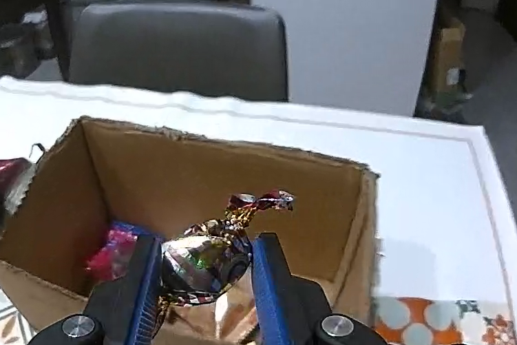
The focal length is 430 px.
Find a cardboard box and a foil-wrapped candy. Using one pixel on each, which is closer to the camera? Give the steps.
Cardboard box: at (163, 180), depth ≈ 34.5 cm
Foil-wrapped candy: at (208, 258), depth ≈ 11.6 cm
Depths: 11.6 < 34.5
Closer: foil-wrapped candy
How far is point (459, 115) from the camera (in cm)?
154.2
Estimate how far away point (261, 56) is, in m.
0.631
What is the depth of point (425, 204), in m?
0.431
